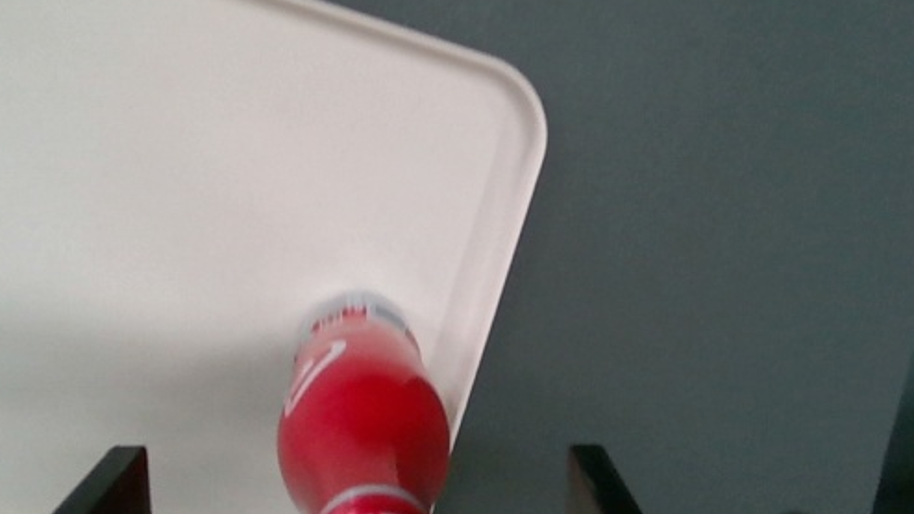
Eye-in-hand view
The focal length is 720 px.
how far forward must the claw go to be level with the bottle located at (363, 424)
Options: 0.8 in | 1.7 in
1.7 in
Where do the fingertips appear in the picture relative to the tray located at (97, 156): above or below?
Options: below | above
below
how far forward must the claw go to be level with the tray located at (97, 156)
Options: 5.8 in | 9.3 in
5.8 in
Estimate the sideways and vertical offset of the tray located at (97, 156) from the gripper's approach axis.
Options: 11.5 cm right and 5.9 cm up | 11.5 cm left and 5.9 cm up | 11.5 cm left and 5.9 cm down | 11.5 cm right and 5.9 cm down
11.5 cm left and 5.9 cm up
